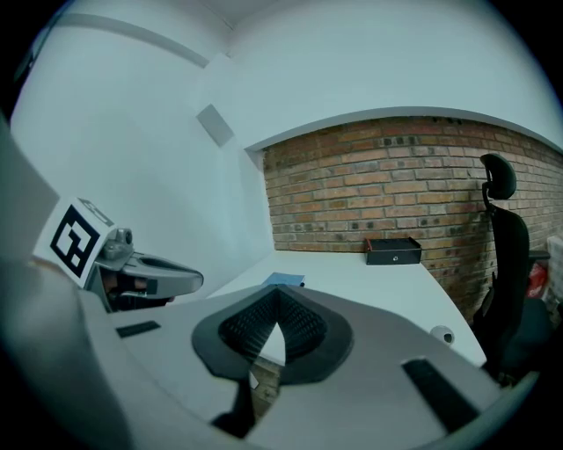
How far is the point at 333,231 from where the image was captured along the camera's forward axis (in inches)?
27.55

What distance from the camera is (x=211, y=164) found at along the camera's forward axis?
684mm

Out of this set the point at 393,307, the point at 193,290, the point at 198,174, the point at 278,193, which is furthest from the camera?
the point at 278,193

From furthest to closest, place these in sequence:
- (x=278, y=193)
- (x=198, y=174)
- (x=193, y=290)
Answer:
(x=278, y=193)
(x=198, y=174)
(x=193, y=290)

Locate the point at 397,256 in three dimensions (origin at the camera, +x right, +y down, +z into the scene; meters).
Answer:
(0.486, 0.147, 0.444)

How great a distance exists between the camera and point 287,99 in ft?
1.764

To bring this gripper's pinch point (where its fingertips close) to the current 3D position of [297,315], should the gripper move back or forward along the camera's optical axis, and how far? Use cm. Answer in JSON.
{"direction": "back", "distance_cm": 3.5}

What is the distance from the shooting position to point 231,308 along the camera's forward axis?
2.47 inches

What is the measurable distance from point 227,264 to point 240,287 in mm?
294

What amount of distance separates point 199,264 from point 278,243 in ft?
1.606

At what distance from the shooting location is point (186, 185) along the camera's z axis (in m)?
0.561

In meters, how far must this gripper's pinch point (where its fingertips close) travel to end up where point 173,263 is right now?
0.166

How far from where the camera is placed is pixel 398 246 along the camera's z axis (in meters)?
0.468

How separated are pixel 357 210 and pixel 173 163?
93.2 centimetres

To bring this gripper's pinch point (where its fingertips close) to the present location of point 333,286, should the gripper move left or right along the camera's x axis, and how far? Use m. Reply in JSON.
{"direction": "right", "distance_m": 0.191}

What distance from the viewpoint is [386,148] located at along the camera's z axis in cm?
50.9

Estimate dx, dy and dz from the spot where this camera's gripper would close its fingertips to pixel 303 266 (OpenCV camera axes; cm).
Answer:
(11.5, 16.3, 50.0)

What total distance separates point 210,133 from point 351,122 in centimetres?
79.5

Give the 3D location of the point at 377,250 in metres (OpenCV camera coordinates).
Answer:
(0.407, 0.125, 0.482)

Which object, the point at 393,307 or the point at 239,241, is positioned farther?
the point at 239,241

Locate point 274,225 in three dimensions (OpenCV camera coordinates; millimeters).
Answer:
(-40, 27, 867)

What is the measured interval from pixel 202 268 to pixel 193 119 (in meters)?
0.825

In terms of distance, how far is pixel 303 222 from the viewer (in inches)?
30.52

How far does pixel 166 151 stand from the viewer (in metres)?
0.462

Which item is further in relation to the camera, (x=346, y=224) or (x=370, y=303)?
(x=346, y=224)

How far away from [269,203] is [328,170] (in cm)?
41.5

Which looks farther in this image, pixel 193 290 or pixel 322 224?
pixel 322 224
